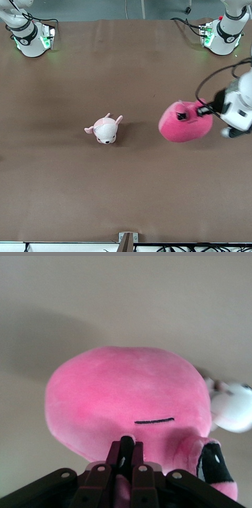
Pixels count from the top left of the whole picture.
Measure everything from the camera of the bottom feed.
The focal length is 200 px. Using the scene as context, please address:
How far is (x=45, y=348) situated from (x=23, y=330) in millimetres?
56

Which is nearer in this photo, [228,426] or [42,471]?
[228,426]

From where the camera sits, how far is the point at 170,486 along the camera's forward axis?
0.104 meters

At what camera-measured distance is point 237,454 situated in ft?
2.240

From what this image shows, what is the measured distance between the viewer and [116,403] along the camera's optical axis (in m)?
0.169

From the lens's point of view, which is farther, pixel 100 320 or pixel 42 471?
pixel 42 471

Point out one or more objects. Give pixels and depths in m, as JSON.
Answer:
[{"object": "toy", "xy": [128, 393], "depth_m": 0.172}]

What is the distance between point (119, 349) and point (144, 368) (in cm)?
3.5

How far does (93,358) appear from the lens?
0.636 feet

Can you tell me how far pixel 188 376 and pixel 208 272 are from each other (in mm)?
381

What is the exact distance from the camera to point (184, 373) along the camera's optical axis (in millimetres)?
188

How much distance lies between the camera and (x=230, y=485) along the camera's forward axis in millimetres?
124

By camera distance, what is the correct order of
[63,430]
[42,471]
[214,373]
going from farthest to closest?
[42,471] → [214,373] → [63,430]

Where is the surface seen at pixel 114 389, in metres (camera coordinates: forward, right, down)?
(0.174, -0.010, 0.006)

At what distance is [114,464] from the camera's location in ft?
0.411

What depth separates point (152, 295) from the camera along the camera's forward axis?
455 mm

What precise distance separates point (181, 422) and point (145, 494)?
8.5 centimetres

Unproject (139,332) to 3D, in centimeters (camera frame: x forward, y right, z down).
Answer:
(48.4, 3.3, -11.9)
